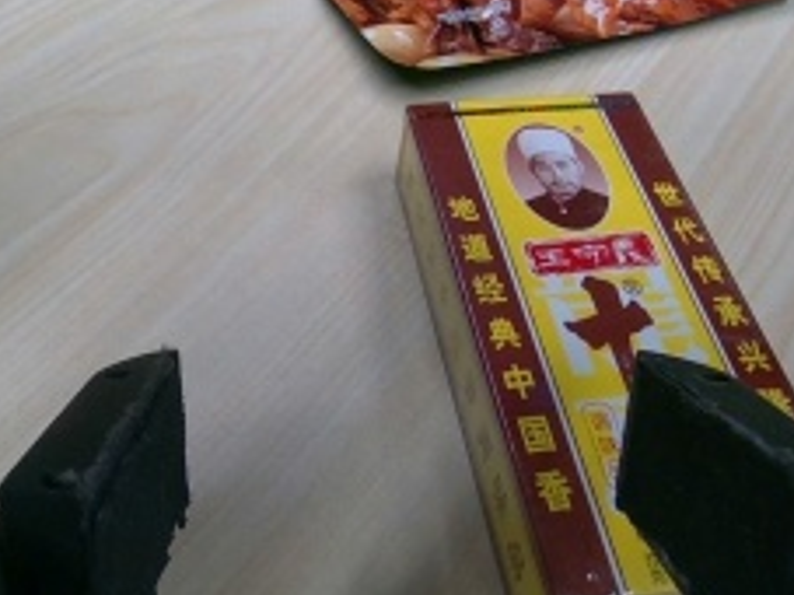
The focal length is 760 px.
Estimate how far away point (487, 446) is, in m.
0.145
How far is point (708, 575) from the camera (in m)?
0.082
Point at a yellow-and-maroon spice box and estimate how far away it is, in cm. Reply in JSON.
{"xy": [568, 257], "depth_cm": 15.7}
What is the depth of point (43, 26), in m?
0.225
